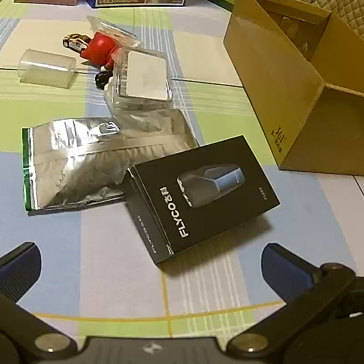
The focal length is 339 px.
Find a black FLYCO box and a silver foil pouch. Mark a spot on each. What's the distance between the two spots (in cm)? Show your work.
Black FLYCO box: at (201, 196), depth ≈ 28.0 cm
Silver foil pouch: at (75, 164), depth ≈ 30.2 cm
Difference across the image ≈ 11.4 cm
Depth difference = 30.2 - 28.0 = 2.2 cm
Total distance = √(difference across the image² + depth difference²) = √(11.4² + 2.2²) = 11.6 cm
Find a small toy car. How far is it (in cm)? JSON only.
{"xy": [76, 40], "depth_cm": 50.0}
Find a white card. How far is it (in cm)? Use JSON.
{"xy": [143, 78], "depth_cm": 38.9}
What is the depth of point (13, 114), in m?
0.39
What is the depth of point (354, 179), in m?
0.42
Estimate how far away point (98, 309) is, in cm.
25.0
